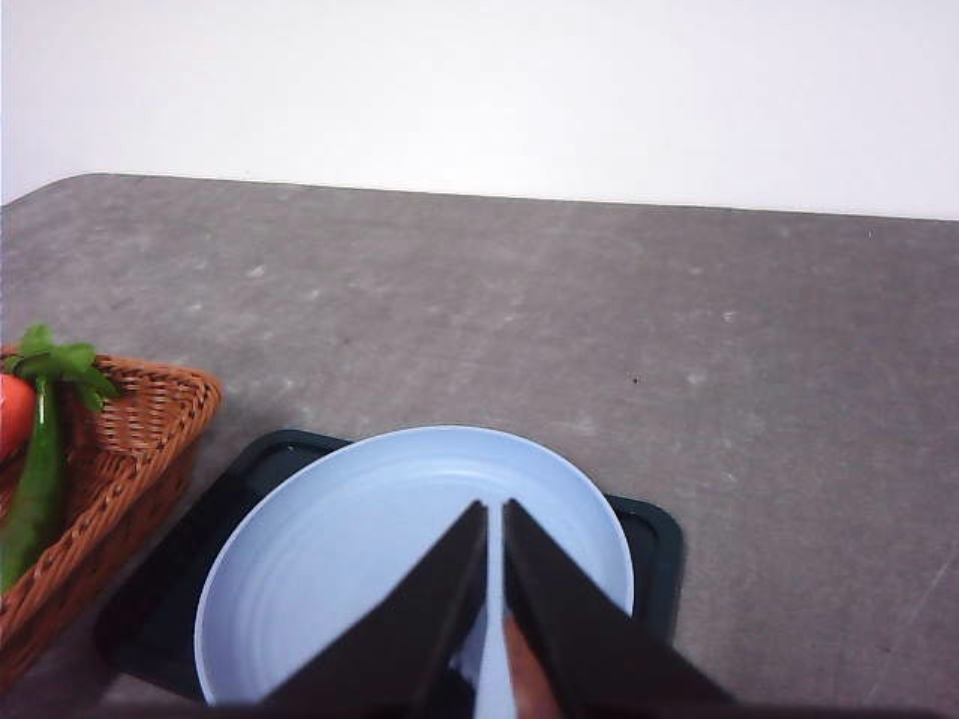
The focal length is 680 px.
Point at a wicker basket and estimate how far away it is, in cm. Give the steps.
Location: (147, 468)
Endpoints: (41, 650), (152, 364)
Apparent size = sqrt((152 - 41)^2 + (650 - 364)^2) = 307 px
Physical size: about 16.2 cm
Distance from the camera = focal length * physical size / apparent size = 680 * 16.2 / 307 = 35.9 cm
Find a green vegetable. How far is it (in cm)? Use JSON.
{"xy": [32, 528], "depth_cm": 35.1}
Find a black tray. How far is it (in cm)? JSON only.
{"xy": [144, 628], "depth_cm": 33.5}
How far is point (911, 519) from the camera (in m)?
0.354
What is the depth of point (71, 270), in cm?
66.8
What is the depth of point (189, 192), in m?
0.808
